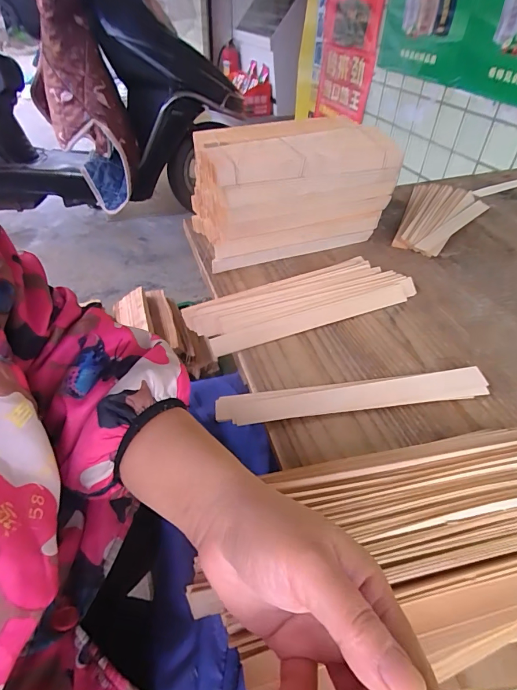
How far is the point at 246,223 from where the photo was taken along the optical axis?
0.510 metres

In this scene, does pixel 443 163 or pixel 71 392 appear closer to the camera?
pixel 71 392

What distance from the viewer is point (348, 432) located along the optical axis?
0.347m

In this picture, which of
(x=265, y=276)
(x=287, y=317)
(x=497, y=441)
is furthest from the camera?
(x=265, y=276)

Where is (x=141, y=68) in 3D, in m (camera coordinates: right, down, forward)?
(-0.378, -0.897, 1.256)

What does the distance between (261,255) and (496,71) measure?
832 millimetres

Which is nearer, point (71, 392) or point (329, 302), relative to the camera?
point (71, 392)

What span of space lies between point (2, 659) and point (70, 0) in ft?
5.211

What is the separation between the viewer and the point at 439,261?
0.554 metres

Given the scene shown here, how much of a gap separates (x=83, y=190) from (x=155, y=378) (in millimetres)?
1469

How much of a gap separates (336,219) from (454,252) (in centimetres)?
18.3

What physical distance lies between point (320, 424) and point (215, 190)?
318 mm

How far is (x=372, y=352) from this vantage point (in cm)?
41.6

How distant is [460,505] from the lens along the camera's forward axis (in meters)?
0.271

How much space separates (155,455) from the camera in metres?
0.229

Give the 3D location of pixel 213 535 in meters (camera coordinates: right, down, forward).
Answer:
(-0.023, 0.097, 0.197)

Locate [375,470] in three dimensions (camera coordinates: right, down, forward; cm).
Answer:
(8.9, 9.6, 29.5)

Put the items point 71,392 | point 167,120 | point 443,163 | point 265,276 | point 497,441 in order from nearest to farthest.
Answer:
point 71,392
point 497,441
point 265,276
point 443,163
point 167,120

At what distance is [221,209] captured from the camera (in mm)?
496

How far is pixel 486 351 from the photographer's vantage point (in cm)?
41.6

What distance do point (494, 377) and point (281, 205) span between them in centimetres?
31.9

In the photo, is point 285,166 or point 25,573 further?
point 285,166

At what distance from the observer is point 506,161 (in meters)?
0.945
